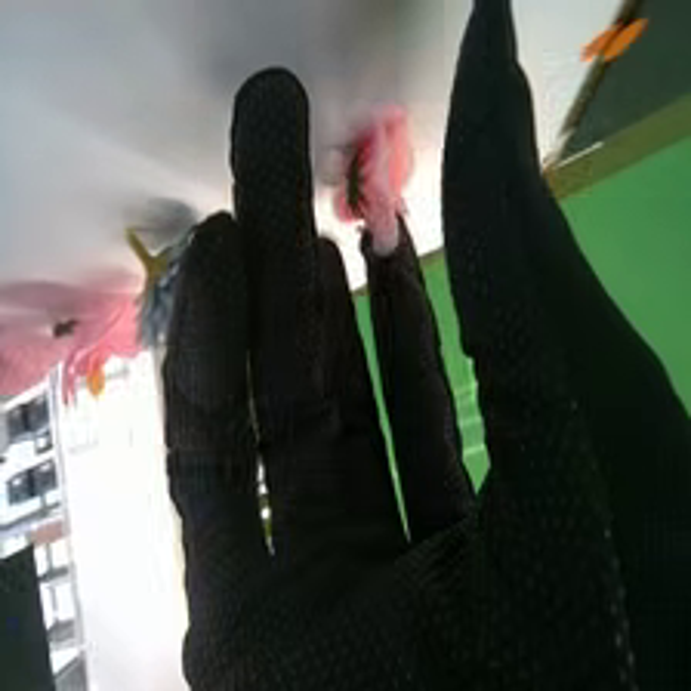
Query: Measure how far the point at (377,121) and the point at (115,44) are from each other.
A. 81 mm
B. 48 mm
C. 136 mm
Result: A
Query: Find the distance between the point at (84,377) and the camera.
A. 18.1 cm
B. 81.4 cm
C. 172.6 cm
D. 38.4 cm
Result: A
